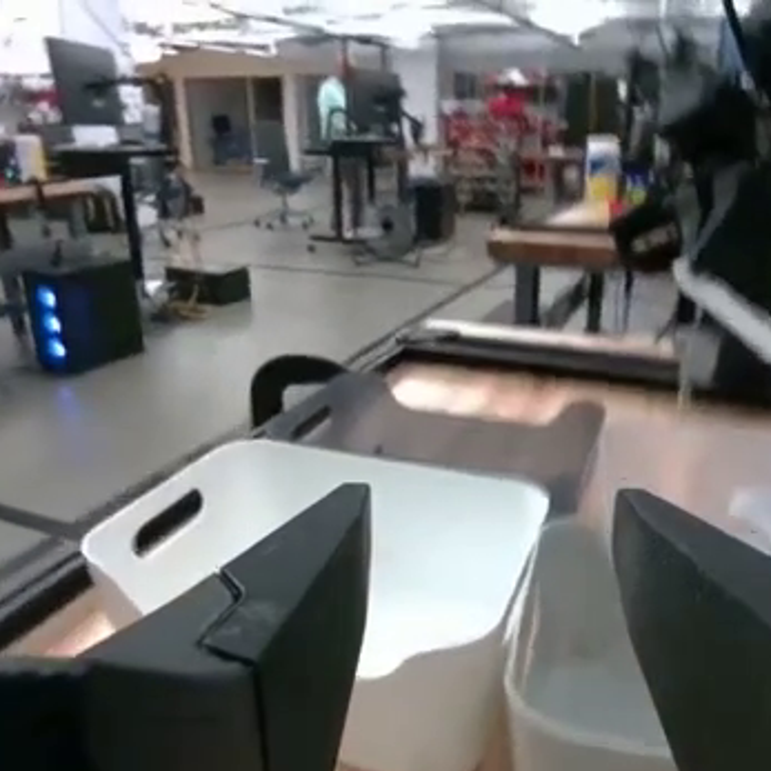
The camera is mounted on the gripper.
[INFO] approach-axis distance from the jaw tips to the white bin at (x=567, y=687): 19.0cm
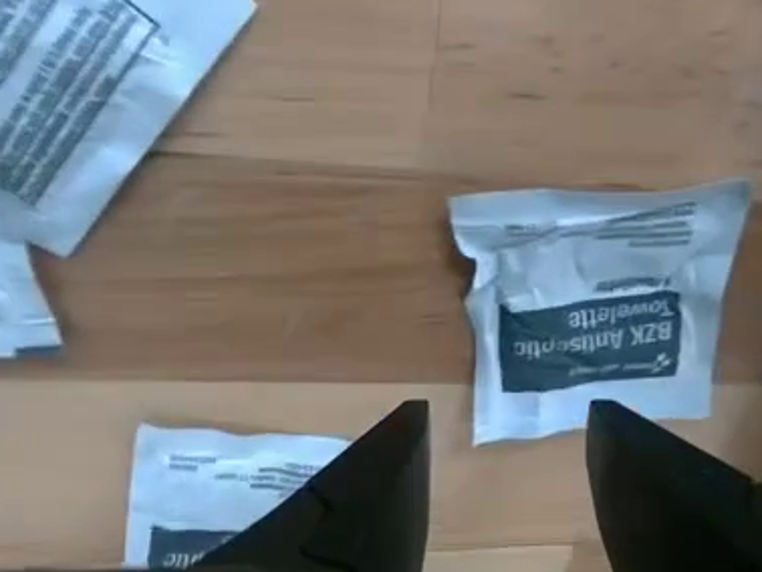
[INFO] approach-axis distance from the jaw tips to the white packet at (x=601, y=262): 1.7cm
